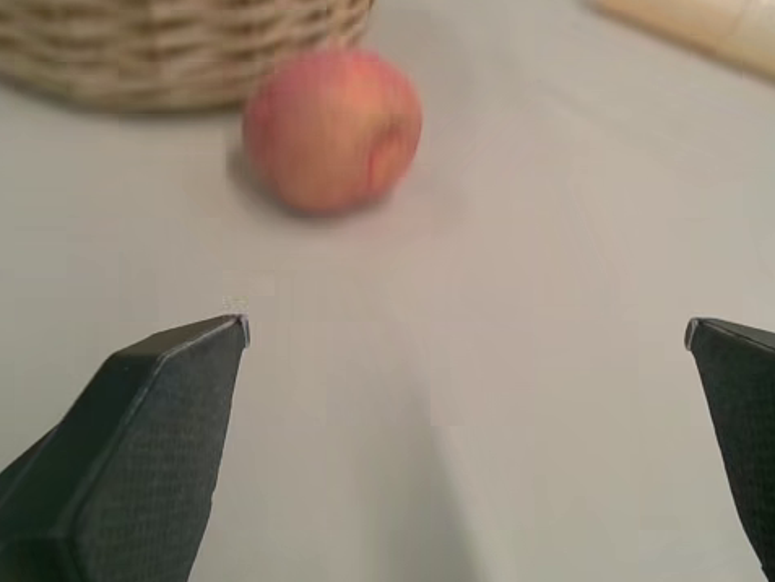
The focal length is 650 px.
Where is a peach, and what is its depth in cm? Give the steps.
Location: (333, 127)
Edge pixels: (278, 197), (388, 62)
Apparent size = √((388 - 278)² + (197 - 62)²) = 174 px
Actual size ≈ 6.0 cm
Depth = focal length · actual size / apparent size = 650 · 6.0 / 174 = 22.4 cm
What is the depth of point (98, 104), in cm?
26.3
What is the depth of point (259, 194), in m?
0.239
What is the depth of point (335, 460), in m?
0.161
